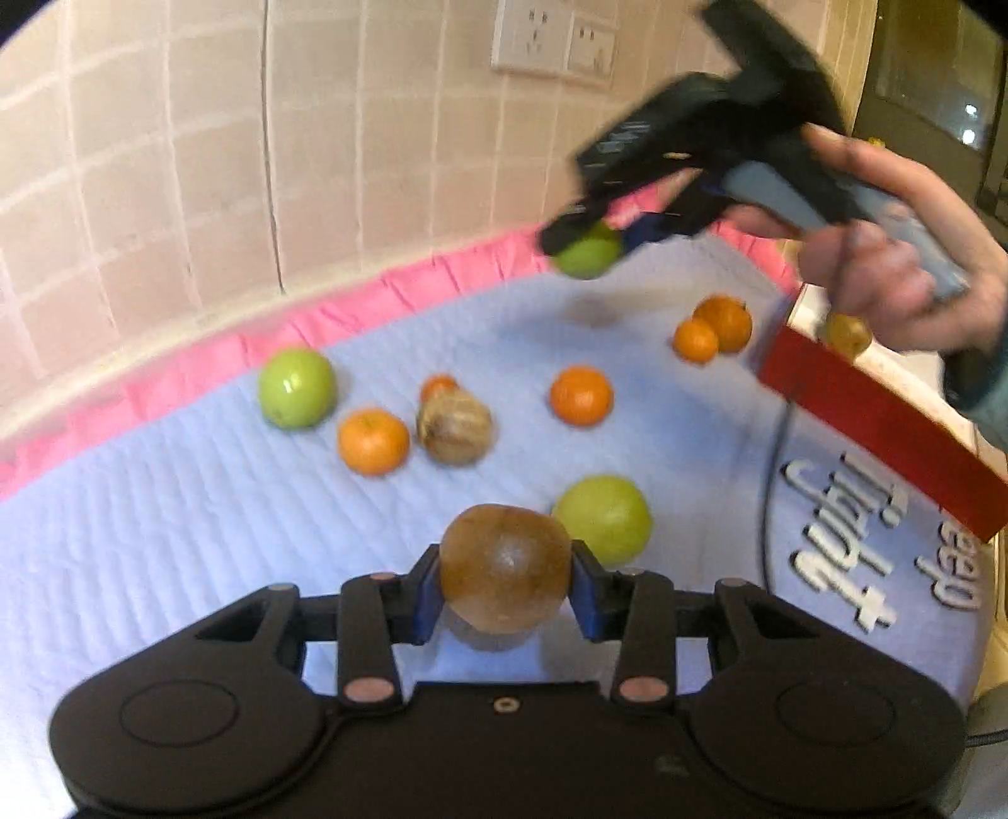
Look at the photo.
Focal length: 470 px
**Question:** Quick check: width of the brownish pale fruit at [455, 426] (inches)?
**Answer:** 1.8 inches

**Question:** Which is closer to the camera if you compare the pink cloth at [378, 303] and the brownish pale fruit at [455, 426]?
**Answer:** The brownish pale fruit

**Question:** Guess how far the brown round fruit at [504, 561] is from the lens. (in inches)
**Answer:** 4.9 inches

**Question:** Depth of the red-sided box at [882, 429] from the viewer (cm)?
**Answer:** 30.3 centimeters

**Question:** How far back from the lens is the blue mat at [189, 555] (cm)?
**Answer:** 19.9 centimeters

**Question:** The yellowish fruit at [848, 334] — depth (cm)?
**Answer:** 39.5 centimeters

